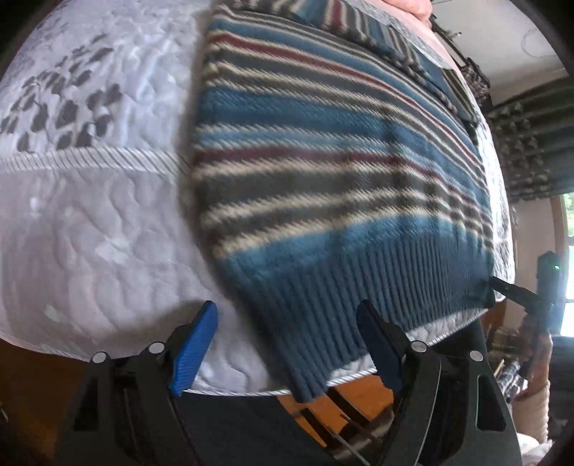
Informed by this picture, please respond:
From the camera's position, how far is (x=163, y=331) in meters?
0.11

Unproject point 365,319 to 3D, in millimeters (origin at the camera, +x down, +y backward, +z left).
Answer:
(37, -99, -39)

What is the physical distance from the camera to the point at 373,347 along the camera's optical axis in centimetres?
8.8

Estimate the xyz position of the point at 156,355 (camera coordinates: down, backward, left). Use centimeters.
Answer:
(4.2, -6.5, 5.0)

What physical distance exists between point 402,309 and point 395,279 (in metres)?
0.03

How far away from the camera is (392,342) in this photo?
0.07m

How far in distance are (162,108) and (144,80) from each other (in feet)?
0.12

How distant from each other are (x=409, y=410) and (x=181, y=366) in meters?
0.08

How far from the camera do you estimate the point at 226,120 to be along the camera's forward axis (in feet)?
0.40

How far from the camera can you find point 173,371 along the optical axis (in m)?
0.06

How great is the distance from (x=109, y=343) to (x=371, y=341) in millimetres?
152

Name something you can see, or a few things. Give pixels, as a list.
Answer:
- knitted sweater (341, 179)

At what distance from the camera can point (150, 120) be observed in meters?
0.11

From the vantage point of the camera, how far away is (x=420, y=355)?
0.06 meters

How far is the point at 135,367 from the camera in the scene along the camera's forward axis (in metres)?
0.06
